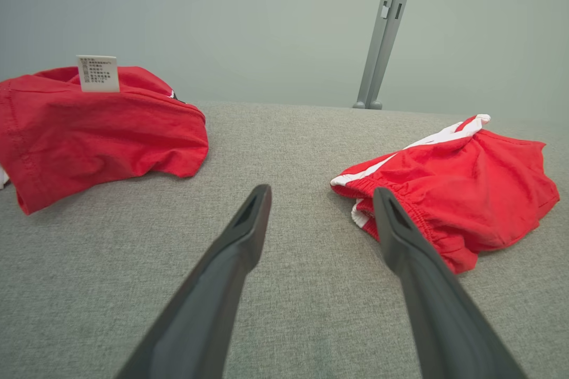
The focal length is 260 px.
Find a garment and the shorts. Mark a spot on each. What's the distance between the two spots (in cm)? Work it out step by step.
Garment: at (94, 126), depth ≈ 19.9 cm
Shorts: at (451, 185), depth ≈ 20.4 cm
Gap across the image ≈ 28.9 cm
Depth gap = 20.4 − 19.9 = 0.5 cm
Straight-line distance = √(gap across the image² + depth gap²) = √(28.9² + 0.5²) = 28.9 cm
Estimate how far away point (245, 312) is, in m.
0.166
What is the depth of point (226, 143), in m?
0.293
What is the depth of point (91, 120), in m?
0.196
